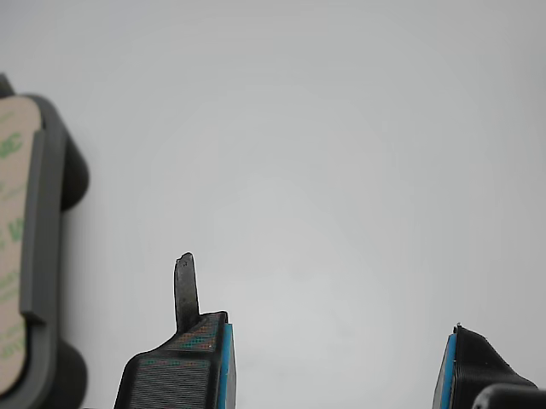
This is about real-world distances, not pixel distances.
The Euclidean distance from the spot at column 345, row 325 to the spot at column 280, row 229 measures 55 mm.
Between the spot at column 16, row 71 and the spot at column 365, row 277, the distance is 248 mm.
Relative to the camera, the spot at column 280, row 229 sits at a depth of 276 mm.
